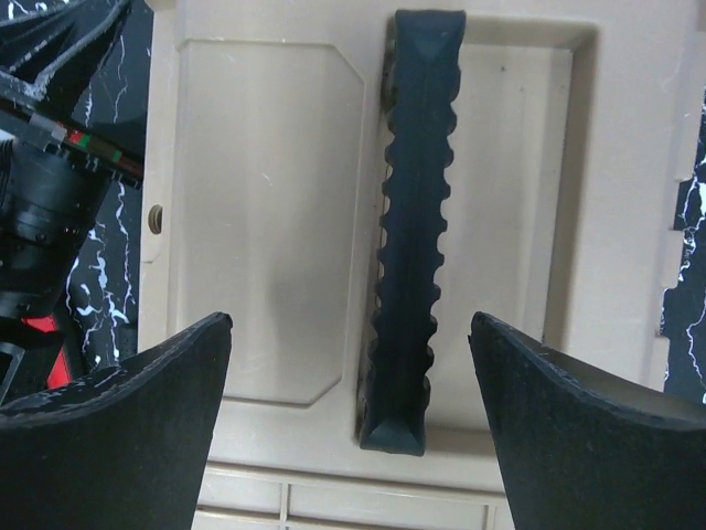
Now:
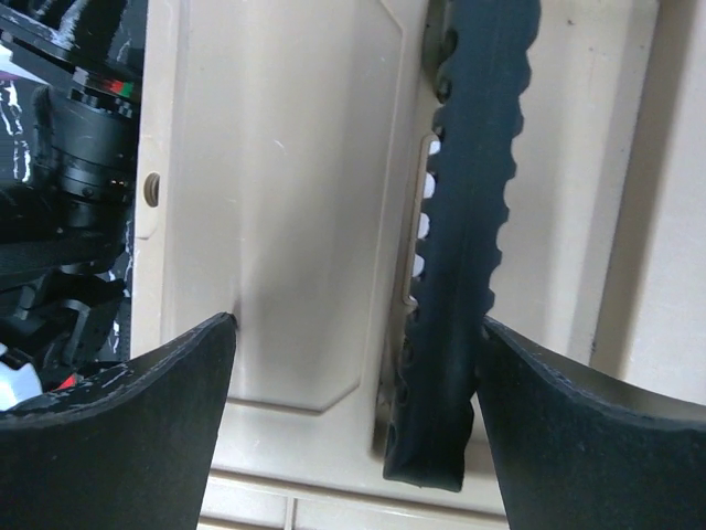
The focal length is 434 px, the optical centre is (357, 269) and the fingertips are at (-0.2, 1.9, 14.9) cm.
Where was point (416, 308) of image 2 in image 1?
[381, 303]
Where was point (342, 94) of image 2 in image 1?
[316, 133]
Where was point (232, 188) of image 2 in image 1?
[226, 214]
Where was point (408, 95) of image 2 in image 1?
[371, 132]
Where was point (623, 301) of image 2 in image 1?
[562, 298]
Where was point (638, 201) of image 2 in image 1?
[567, 213]
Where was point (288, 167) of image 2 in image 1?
[273, 195]
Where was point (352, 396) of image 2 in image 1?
[335, 390]
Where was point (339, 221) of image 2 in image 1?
[316, 239]
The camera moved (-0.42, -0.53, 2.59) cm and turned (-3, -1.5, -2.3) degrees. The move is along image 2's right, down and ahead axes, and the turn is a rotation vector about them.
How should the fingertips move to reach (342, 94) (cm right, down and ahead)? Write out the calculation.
In image 1: (316, 133)
Lens distortion: small
With the camera's turn undone = (316, 133) rotated by (3, 1.5, 2.3) degrees = (333, 107)
Parallax in y = 107 - 94 = 13 px
Pixels from centre = 107 - 269 = -162 px
Depth = (focal length * move down - pixels from centre * move ahead) / parallax = (434 * (-0.53) - (-162) * 2.59) / 13 = (-230.02 - (-419.58)) / 13 = 189.56 / 13 = 14.6 cm
Right of the camera = (x - centre x) * depth / focal length = (342 - 357) * 14.6 / 434 = -0.5 cm
Down from the camera = (y - centre y) * depth / focal length = (94 - 269) * 14.6 / 434 = -5.9 cm
From the fingertips = (right, down, depth) - fingertips = (-0.5, -5.9, 14.6) - (-0.2, 1.9, 14.9) = (-0.3, -7.8, -0.3) cm
If I closed now, would that point be between the fingertips? no
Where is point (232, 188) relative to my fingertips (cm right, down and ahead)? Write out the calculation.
In image 1: (226, 214)
Lens distortion: small
With the camera's turn undone = (226, 214) rotated by (3, 1.5, 2.3) degrees = (240, 186)
Parallax in x = 240 - 232 = 8 px, too small to triangulate
Estimated depth ~ 14.8 cm
Right of the camera = (x - centre x) * depth / focal length = (232 - 357) * 14.8 / 434 = -4.3 cm
Down from the camera = (y - centre y) * depth / focal length = (188 - 269) * 14.8 / 434 = -2.8 cm
From the fingertips = (right, down, depth) - fingertips = (-4.3, -2.8, 14.8) - (-0.2, 1.9, 14.9) = (-4.1, -4.7, -0.1) cm
If I closed now, would that point be between the fingertips? no
